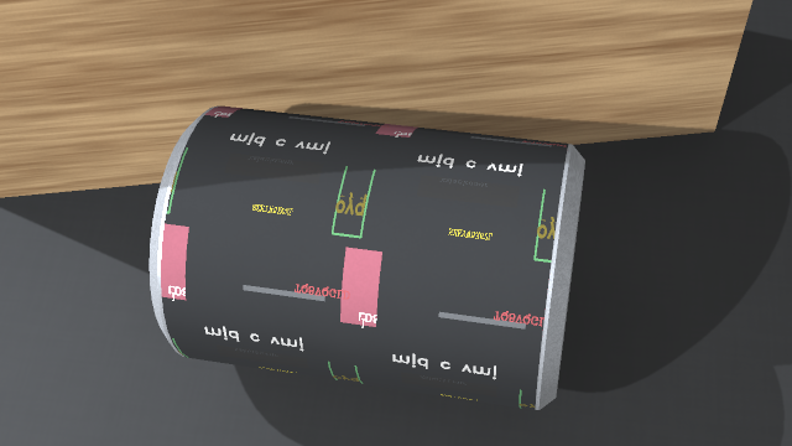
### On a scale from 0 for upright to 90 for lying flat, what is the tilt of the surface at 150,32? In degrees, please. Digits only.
0

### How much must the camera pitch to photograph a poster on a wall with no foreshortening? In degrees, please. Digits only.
59

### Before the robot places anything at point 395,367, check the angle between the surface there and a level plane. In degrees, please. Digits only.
80

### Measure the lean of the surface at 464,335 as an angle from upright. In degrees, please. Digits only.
35

